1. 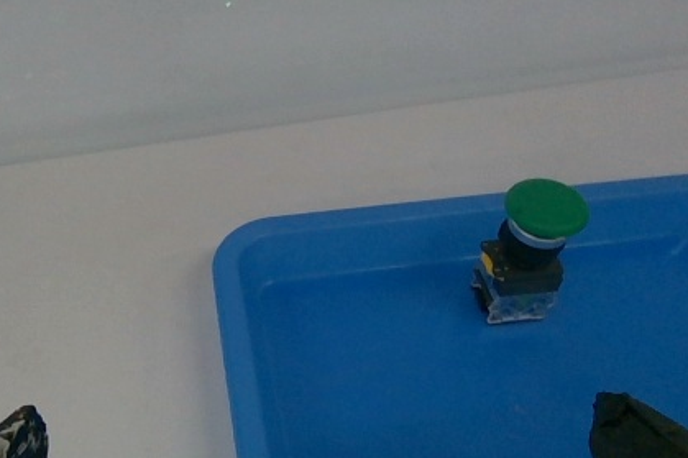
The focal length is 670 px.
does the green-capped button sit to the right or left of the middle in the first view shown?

right

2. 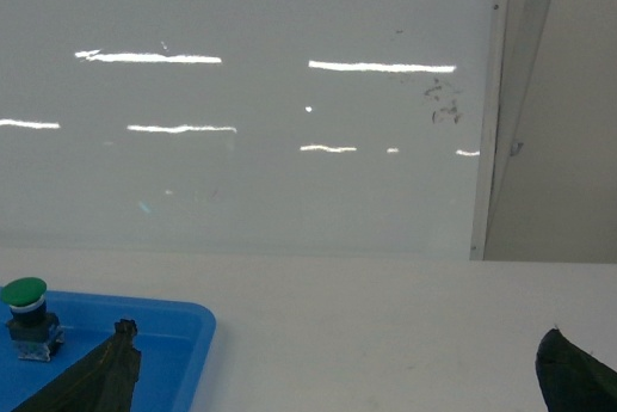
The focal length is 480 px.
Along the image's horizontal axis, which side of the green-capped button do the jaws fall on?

right

